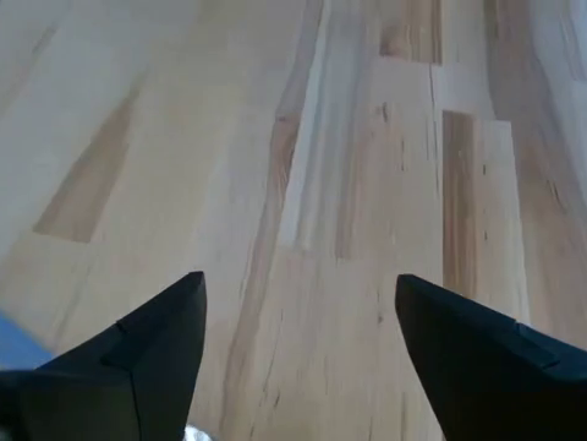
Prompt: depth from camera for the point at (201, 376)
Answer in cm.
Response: approx. 17.6 cm

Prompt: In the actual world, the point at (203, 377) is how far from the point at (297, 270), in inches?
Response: approx. 2.7 in

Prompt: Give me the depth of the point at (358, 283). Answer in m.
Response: approx. 0.202 m

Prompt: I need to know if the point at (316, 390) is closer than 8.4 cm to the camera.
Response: no

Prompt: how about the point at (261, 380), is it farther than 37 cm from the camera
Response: no

